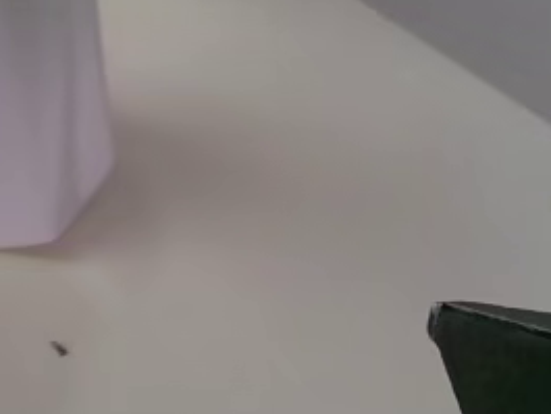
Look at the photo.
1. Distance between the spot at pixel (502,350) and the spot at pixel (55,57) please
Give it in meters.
roughly 0.159 m
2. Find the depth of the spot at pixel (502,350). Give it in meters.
roughly 0.093 m
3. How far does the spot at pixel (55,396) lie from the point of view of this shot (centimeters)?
roughly 24.9 cm
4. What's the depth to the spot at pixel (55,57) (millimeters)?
roughly 217 mm
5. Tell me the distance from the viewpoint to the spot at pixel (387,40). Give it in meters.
roughly 0.403 m
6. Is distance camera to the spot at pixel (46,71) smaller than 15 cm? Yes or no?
no
